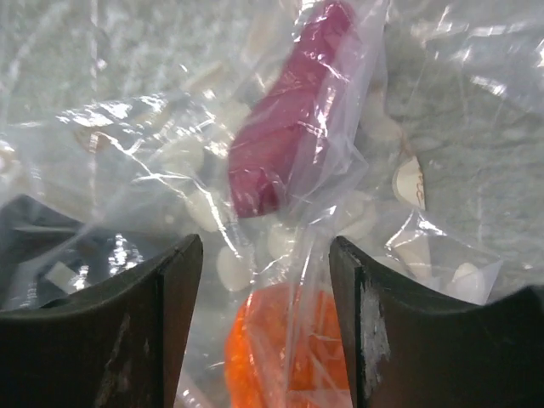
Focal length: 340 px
Question: Answer this for the image: the point at (360, 281) closer to the camera than the point at (229, 208)?
Answer: Yes.

Question: How long would a straight line from the point at (284, 333) to the point at (516, 137) be?
Answer: My estimate is 0.148 metres.

Question: How far is the point at (334, 344) from where the picture was taken?
Answer: Approximately 0.163 metres.

Question: How far away from the viewer does the point at (431, 327) sit?
Answer: Approximately 0.050 metres.

Question: What is the depth value of the point at (364, 46)?
Answer: About 0.177 metres from the camera.

Question: Work out how far the point at (284, 333) is from the camera's viewpoint.
Answer: Roughly 0.169 metres.

Question: Based on this photo, what's the distance between the point at (360, 281) and the point at (334, 344)?
Answer: About 0.086 metres apart.

